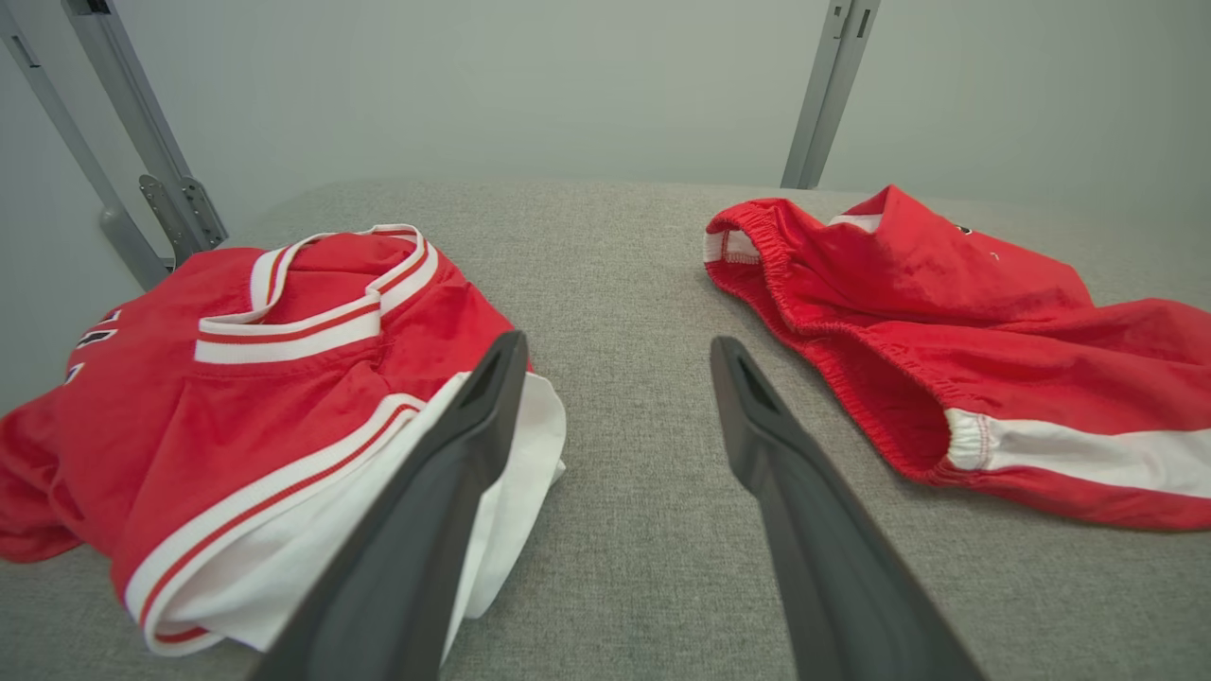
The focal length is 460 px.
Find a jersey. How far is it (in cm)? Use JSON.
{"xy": [265, 379], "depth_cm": 17.1}
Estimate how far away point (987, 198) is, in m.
0.727
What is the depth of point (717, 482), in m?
0.192
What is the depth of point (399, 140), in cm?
58.9
